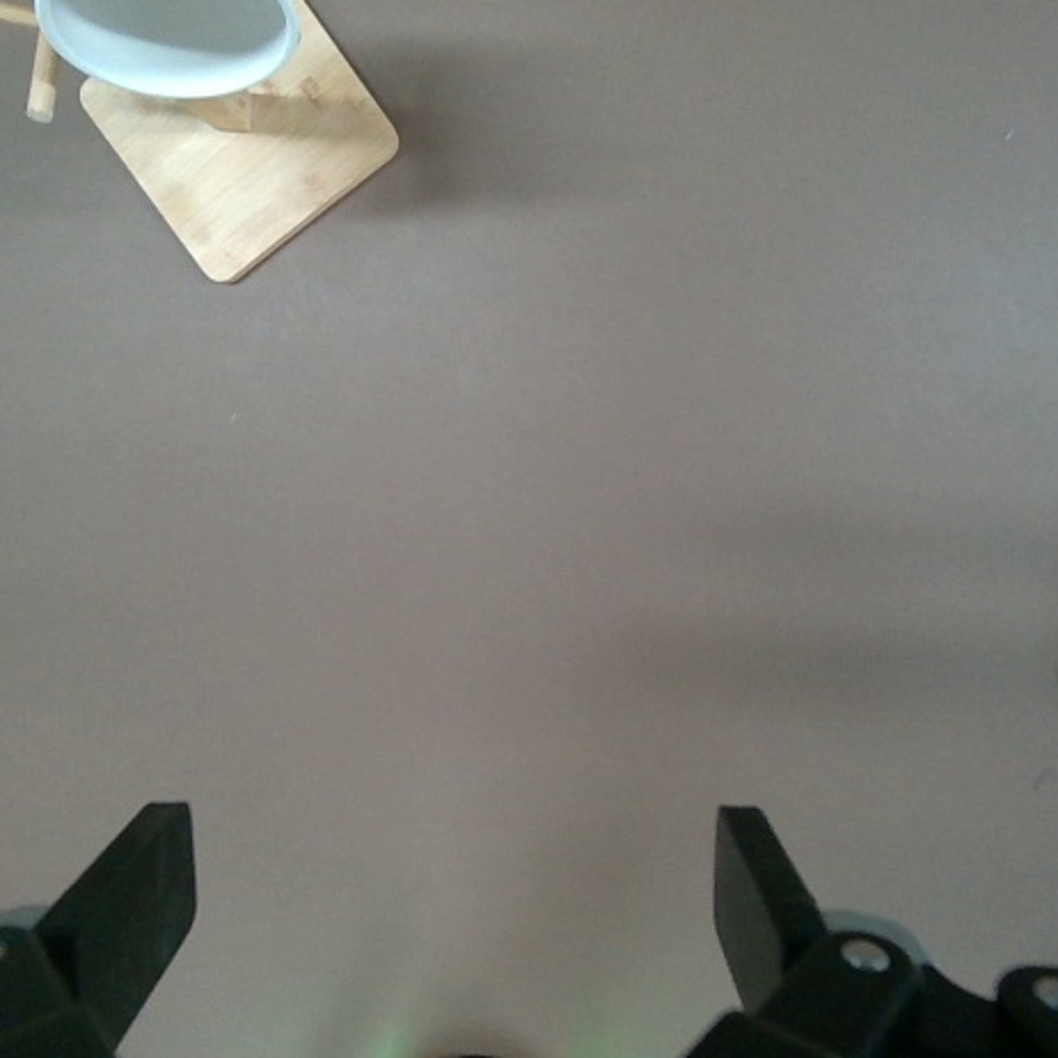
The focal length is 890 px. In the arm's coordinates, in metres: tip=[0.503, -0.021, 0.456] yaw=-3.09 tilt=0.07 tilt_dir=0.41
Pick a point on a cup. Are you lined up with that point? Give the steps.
Cup: pixel (186, 28)
Spot straight below the gripper: (540, 532)
Error right in the image ≈ -0.132 m
Error up in the image ≈ 0.240 m
Image right, in the arm's axes = (cos(yaw), sin(yaw)) = (cos(-3.09), sin(-3.09)) = (-0.999, -0.052)
Image up, in the arm's axes = (-sin(yaw), cos(yaw)) = (0.052, -0.999)
Move = error right * image right + error up * image up = -0.132 * (-0.999, -0.052) + 0.240 * (0.052, -0.999) = (0.144, -0.233) m
New position = tip + move = (0.503, -0.021) + (0.144, -0.233) = (0.647, -0.254) m
Distance to move = sqrt(0.144^2 + (-0.233)^2) = 0.274 m
Lined up (within 0.02 m)? 0.274 >= 0.02, so no
